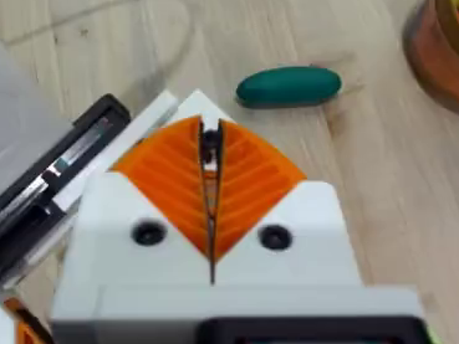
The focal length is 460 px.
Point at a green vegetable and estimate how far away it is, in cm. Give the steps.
Position in the image: (287, 86)
Edges: (236, 89), (341, 84)
Apparent span = √((341 - 236)² + (89 - 84)²) = 105 px
Actual span ≈ 9.2 cm
Depth = focal length × actual span / apparent span = 460 × 9.2 / 105 = 40.3 cm
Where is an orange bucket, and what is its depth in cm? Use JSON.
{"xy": [445, 56], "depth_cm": 37.0}
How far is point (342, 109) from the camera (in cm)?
42.1
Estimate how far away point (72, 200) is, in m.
0.200
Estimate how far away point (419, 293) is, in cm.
38.2
